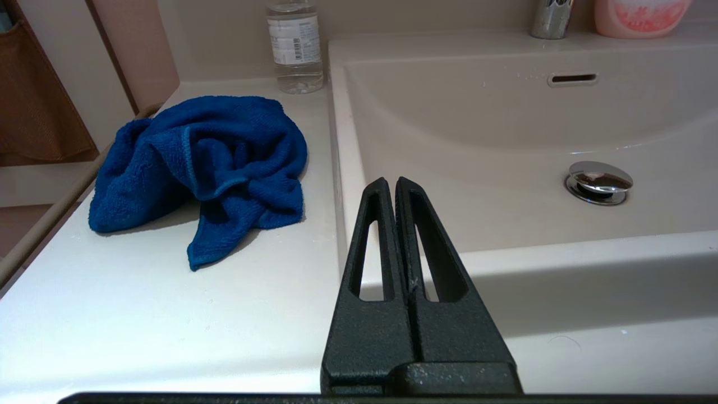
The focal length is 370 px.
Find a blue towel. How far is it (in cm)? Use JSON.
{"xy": [202, 168], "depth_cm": 24.8}
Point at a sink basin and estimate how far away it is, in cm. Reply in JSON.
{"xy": [477, 141], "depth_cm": 47.8}
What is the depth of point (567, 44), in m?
0.471
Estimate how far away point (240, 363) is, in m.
0.186
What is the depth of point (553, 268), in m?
0.174
